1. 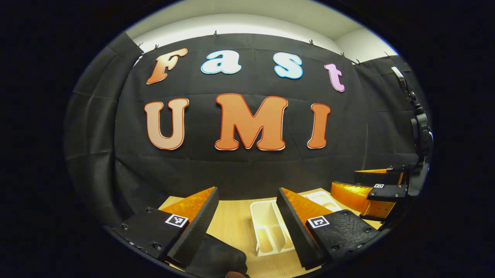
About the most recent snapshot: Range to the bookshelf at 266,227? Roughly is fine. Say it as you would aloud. four hundred thirty-four millimetres
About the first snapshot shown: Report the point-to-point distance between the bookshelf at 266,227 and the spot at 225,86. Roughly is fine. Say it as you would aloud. eight hundred ten millimetres
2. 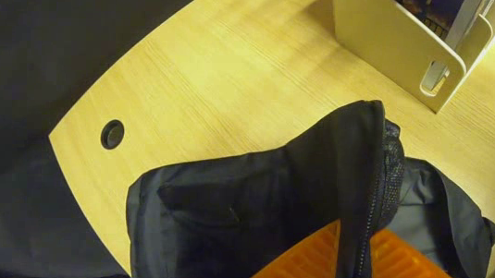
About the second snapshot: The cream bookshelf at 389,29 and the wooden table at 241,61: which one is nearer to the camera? the cream bookshelf
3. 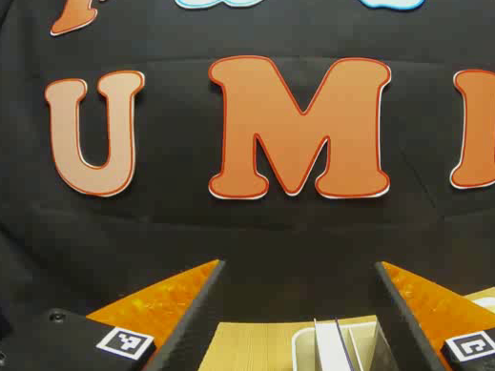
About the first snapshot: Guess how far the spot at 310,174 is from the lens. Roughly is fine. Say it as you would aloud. six hundred ninety-one millimetres
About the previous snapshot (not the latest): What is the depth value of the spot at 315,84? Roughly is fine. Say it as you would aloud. four hundred thirty-eight millimetres
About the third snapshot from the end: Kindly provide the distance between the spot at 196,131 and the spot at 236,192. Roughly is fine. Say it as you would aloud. four hundred sixty-four millimetres
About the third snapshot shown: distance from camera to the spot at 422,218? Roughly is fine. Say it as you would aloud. six hundred one millimetres
